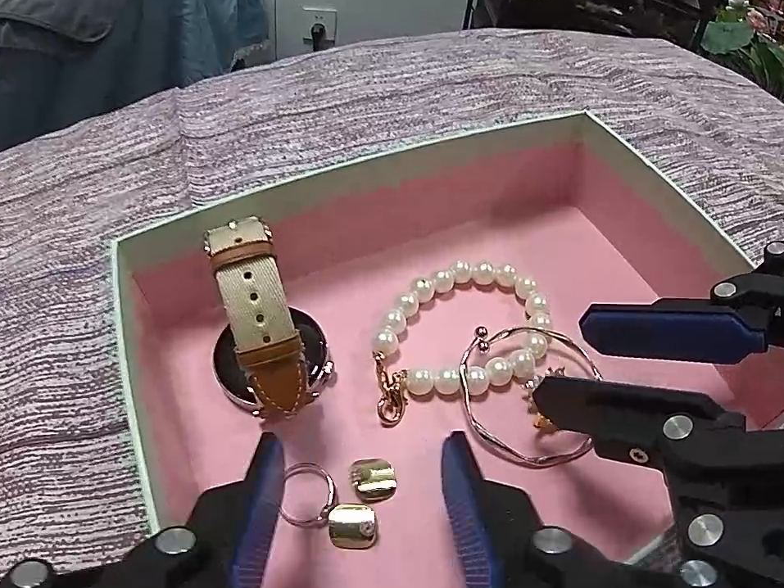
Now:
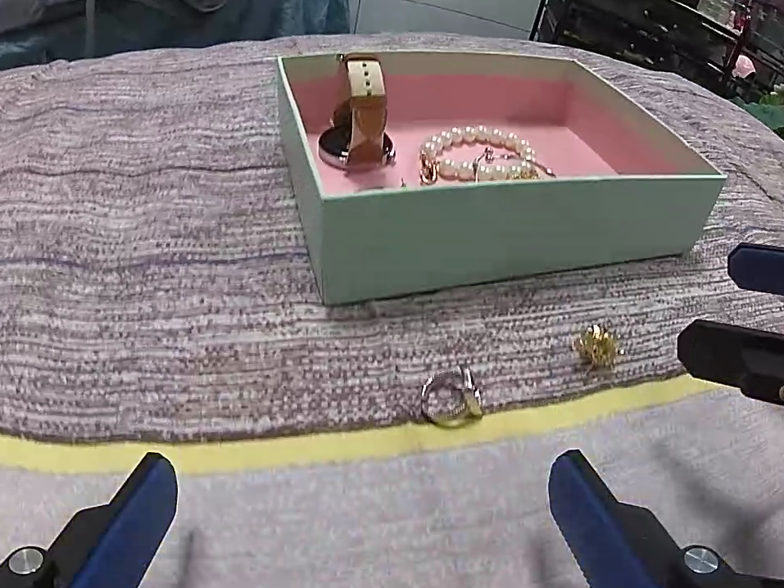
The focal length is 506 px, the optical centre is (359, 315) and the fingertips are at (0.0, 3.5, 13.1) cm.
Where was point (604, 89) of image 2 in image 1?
[625, 156]
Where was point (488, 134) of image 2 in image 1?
[472, 272]
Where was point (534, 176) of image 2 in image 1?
[556, 360]
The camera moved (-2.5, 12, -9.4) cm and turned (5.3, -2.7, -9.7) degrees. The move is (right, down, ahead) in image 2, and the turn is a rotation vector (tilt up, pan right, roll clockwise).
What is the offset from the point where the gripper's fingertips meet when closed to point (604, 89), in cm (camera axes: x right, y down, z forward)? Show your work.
In image 1: (625, 156)
Lens distortion: too large to triangulate
Estimated depth ≈ 26.4 cm
Right of the camera ≈ 15.2 cm
Down from the camera ≈ -14.0 cm
From the fingertips = (right, down, depth) - fingertips = (15.2, -14.0, 26.4) - (0.0, 3.5, 13.1) = (15.2, -17.5, 13.3) cm
Between the fingers? no
